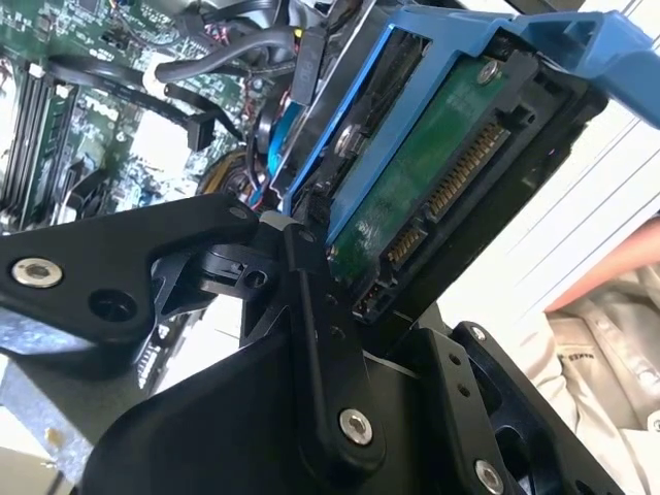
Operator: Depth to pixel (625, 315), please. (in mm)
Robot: Roughly 585 mm.
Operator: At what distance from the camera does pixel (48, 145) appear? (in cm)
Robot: Depth: 33 cm.
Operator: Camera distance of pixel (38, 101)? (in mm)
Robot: I'd estimate 319 mm.
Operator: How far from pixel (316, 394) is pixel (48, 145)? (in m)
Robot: roughly 0.36 m
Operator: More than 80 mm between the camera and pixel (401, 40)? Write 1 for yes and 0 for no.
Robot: 1
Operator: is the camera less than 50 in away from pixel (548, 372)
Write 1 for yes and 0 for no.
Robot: 1
